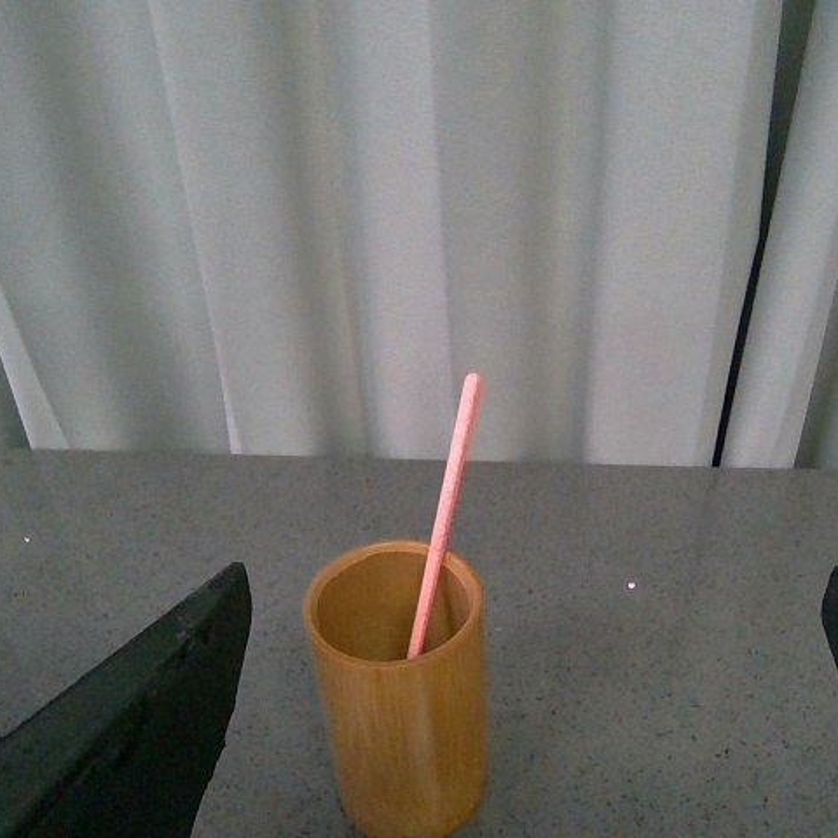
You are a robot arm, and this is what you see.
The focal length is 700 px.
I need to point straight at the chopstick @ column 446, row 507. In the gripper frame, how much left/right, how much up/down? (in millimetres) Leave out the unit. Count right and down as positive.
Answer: [-19, 129]
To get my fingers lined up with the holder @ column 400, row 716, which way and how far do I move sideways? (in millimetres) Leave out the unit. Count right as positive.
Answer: -36
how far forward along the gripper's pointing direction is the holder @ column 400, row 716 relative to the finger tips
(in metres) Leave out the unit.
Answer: 0.117
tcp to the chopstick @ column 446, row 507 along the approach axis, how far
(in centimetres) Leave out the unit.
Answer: 19.3
